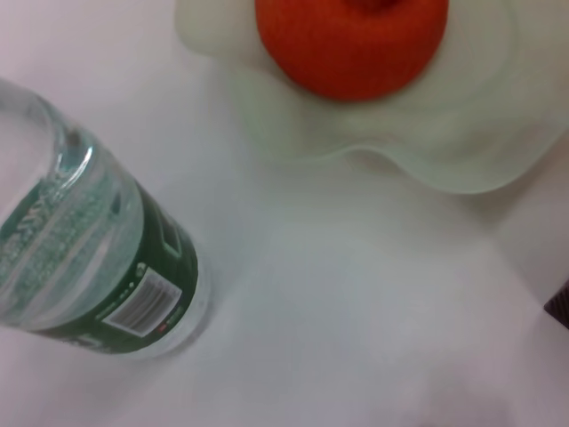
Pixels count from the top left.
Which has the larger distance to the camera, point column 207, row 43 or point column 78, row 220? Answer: point column 207, row 43
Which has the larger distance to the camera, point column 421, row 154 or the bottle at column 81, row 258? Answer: point column 421, row 154
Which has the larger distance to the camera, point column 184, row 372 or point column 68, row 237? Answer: point column 184, row 372
